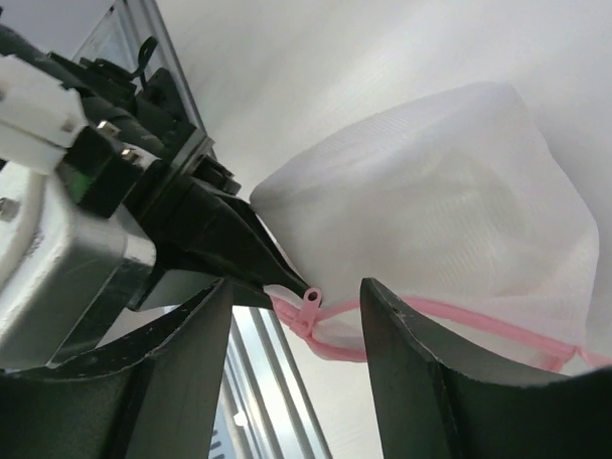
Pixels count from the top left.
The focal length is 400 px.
Camera-to-point at [516, 8] range?
Answer:
0.28 meters.
Camera-to-point at [609, 321] range?
Answer:
0.22 meters.
Camera-to-point at [43, 444] range?
Answer:
0.05 meters.
Camera-to-point at [401, 59] range?
Answer:
0.32 meters.
Camera-to-point at [116, 48] range?
Answer:
0.58 meters.
Camera-to-point at [464, 413] range?
Answer:
0.06 meters.
